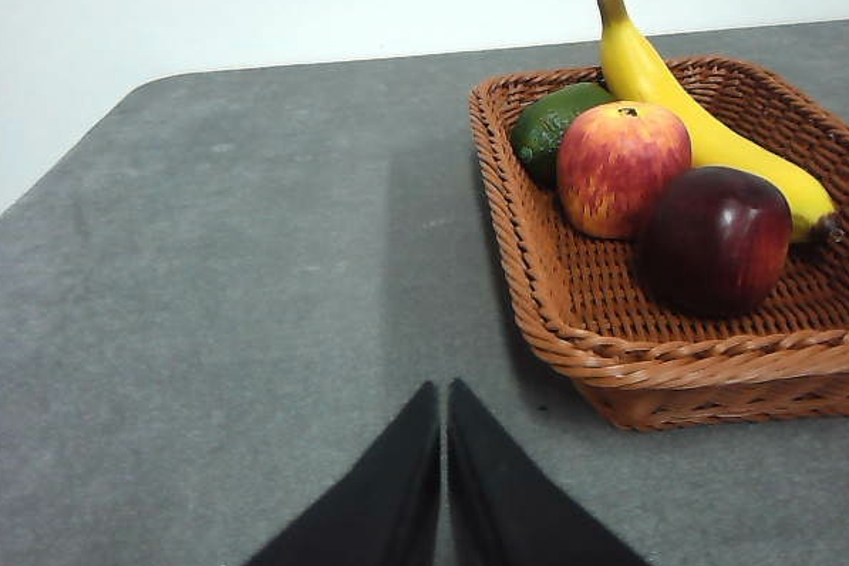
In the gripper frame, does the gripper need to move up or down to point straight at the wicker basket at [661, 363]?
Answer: down
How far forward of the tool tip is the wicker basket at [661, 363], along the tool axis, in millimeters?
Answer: around 76 millimeters
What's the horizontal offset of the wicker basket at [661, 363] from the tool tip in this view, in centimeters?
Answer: 6.9 centimeters to the right
